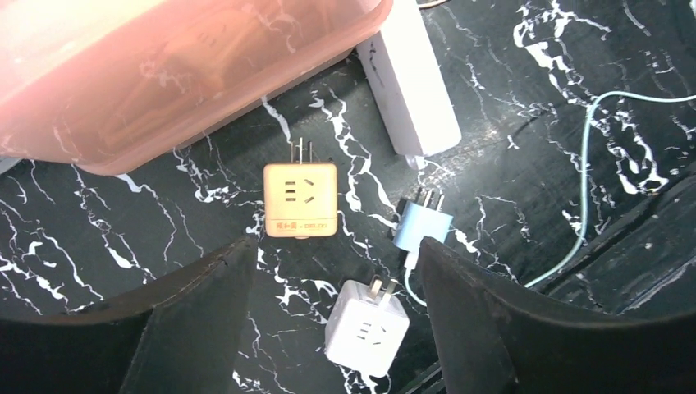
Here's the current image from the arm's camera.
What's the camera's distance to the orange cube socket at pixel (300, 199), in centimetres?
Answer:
27.5
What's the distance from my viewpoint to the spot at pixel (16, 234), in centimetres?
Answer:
32.3
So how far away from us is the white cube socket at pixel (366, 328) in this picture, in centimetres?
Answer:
29.3
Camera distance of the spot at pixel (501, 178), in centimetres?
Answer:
34.0
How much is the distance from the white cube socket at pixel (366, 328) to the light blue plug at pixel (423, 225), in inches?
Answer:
4.0
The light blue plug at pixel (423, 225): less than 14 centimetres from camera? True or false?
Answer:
False.
